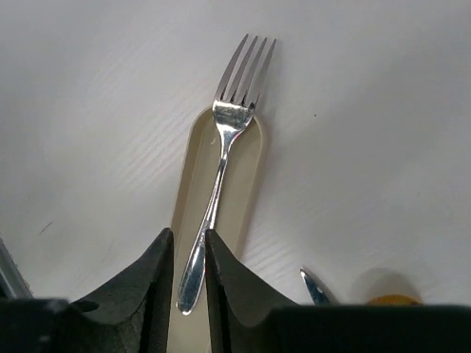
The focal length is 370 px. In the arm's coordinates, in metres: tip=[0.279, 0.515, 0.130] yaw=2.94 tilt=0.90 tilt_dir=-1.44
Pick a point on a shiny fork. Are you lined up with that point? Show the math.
Shiny fork: pixel (234, 106)
Spot straight below the gripper: (248, 214)
Offset right in the image ≈ -0.004 m
Offset up in the image ≈ 0.066 m
Image right, in the arm's axes = (cos(yaw), sin(yaw)) = (cos(2.94), sin(2.94)) = (-0.980, 0.200)
Image up, in the arm's axes = (-sin(yaw), cos(yaw)) = (-0.200, -0.980)
Move = offset right * image right + offset up * image up = -0.004 * (-0.980, 0.200) + 0.066 * (-0.200, -0.980) = (-0.009, -0.065) m
Target = tip + move = (0.279, 0.515) + (-0.009, -0.065) = (0.270, 0.450) m
Length of the move = sqrt((-0.009)^2 + (-0.065)^2) = 0.066 m
Lined up (within 0.02 m)? 0.066 >= 0.02, so no
